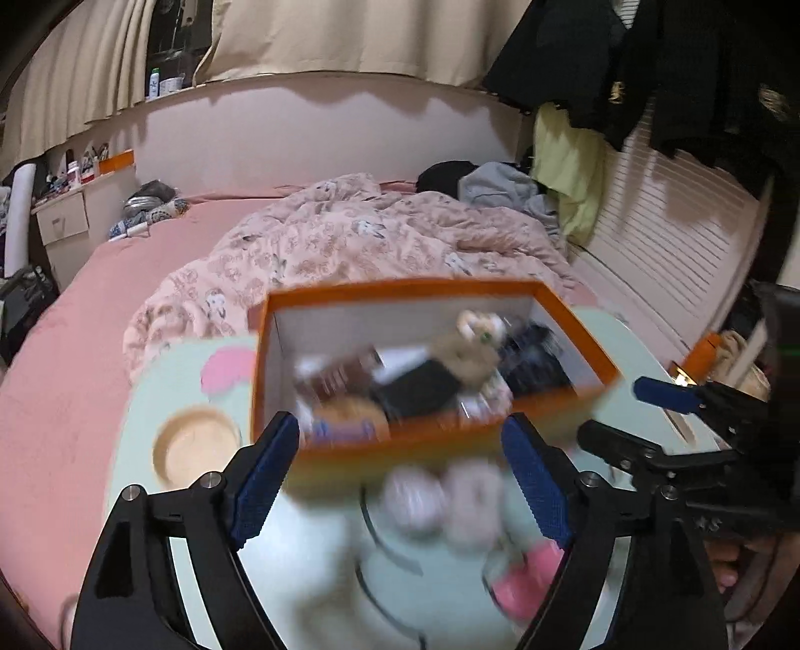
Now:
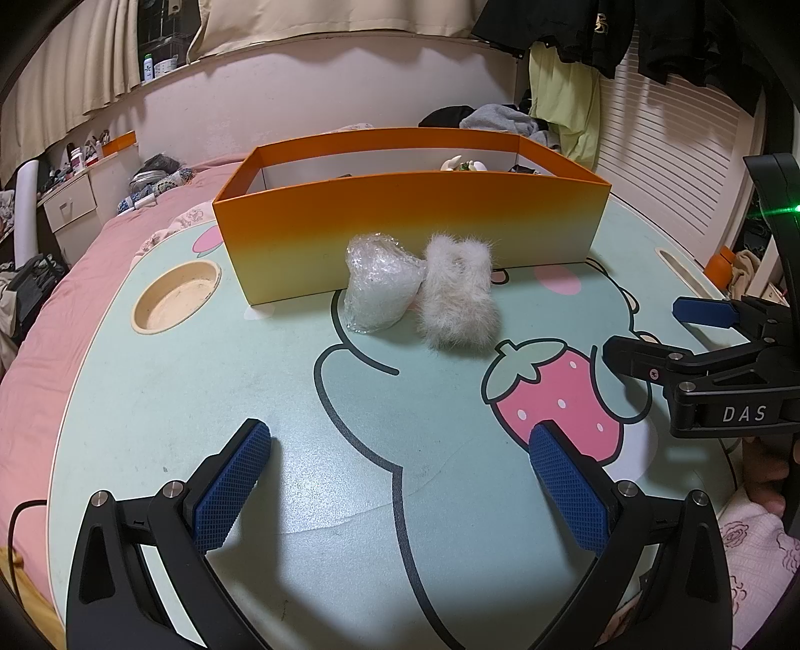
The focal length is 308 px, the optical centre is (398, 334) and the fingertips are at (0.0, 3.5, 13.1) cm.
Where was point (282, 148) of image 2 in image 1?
[297, 294]
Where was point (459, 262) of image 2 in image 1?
[478, 499]
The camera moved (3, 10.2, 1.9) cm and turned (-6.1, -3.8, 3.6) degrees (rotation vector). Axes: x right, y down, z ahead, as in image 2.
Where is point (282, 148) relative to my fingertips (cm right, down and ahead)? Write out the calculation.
Match in image 1: (297, 294)
Lens distortion: too large to triangulate
Depth: about 20.5 cm
Right of the camera: about -9.4 cm
Down from the camera: about -15.2 cm
Offset = (right, down, depth) - fingertips = (-9.4, -15.2, 20.5) - (0.0, 3.5, 13.1) = (-9.4, -18.7, 7.4) cm
Would the fingertips close on that exact spot? no
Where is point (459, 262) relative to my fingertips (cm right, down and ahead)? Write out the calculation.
Match in image 1: (478, 499)
Lens distortion: too large to triangulate
Depth: about 13.2 cm
Right of the camera = (x - centre x) * depth / focal length = (459 - 398) * 13.2 / 308 = 2.6 cm
Down from the camera = (y - centre y) * depth / focal length = (262 - 334) * 13.2 / 308 = -3.1 cm
Offset = (right, down, depth) - fingertips = (2.6, -3.1, 13.2) - (0.0, 3.5, 13.1) = (2.6, -6.6, 0.1) cm
Would the fingertips close on that exact spot? no
